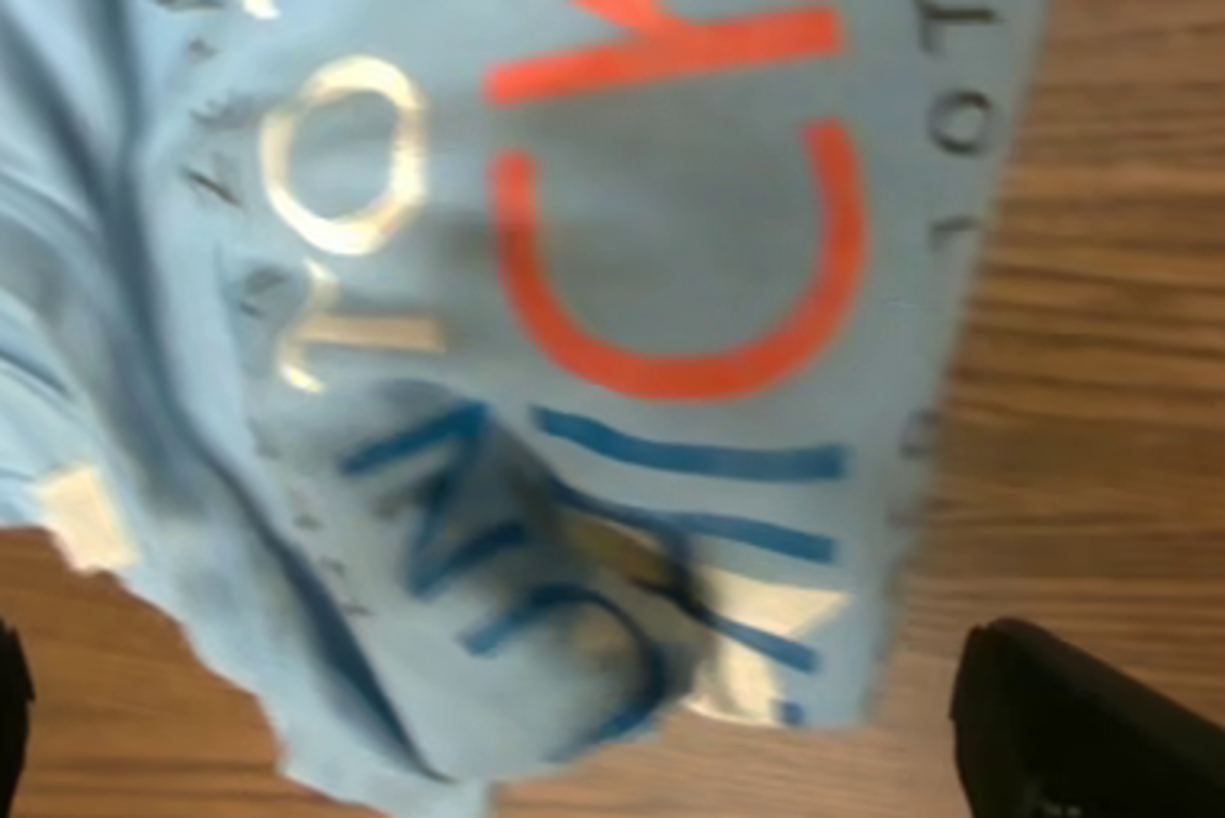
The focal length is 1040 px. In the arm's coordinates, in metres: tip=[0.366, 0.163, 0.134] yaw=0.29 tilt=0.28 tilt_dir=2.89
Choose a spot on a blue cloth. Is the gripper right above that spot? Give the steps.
Blue cloth: pixel (428, 72)
Spot straight below the gripper: (620, 340)
Offset right in the picture ≈ -0.037 m
Offset up in the picture ≈ 0.044 m
Picture right, in the arm's axes = (cos(yaw), sin(yaw)) = (cos(0.29), sin(0.29)) = (0.958, 0.286)
Picture up, in the arm's axes = (-sin(yaw), cos(yaw)) = (-0.286, 0.958)
Move = offset right × picture right + offset up × picture up = -0.037 × (0.958, 0.286) + 0.044 × (-0.286, 0.958) = (-0.048, 0.032) m
New position = tip + move = (0.366, 0.163) + (-0.048, 0.032) = (0.318, 0.195) m
Length of the move = √((-0.048)² + 0.032²) = 0.058 m
Lined up (within 0.02 m)? 0.058 ≥ 0.02, so no
